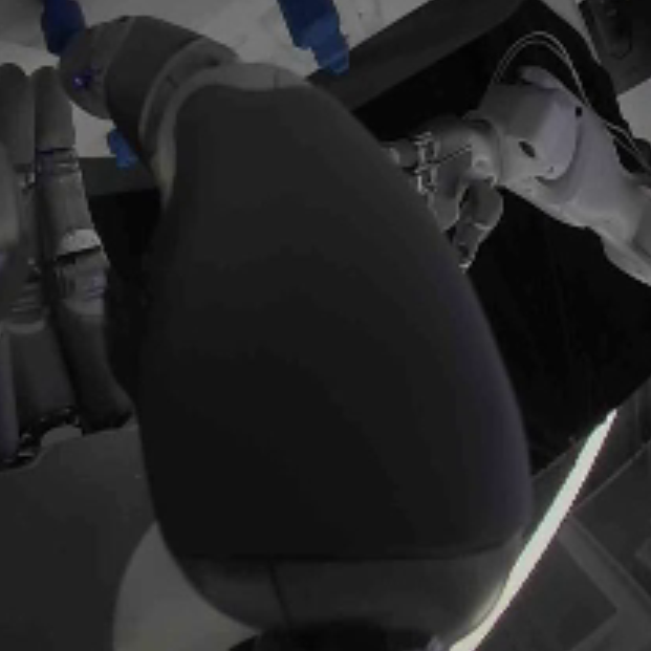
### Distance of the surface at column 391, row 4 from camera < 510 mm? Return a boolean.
True

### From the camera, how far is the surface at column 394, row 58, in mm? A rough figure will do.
Along the camera's viewing axis, the surface at column 394, row 58 is 487 mm out.

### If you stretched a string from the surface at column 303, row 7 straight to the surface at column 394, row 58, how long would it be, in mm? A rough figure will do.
Going straight from the surface at column 303, row 7 to the surface at column 394, row 58 covers 431 mm.

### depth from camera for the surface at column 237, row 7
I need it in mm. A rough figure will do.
Relative to the camera, the surface at column 237, row 7 sits at a depth of 162 mm.

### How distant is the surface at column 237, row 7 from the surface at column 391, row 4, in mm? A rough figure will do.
The estimated distance from the surface at column 237, row 7 to the surface at column 391, row 4 is 162 mm.

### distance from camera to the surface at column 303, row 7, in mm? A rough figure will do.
In this image, the depth of the surface at column 303, row 7 is roughly 108 mm.

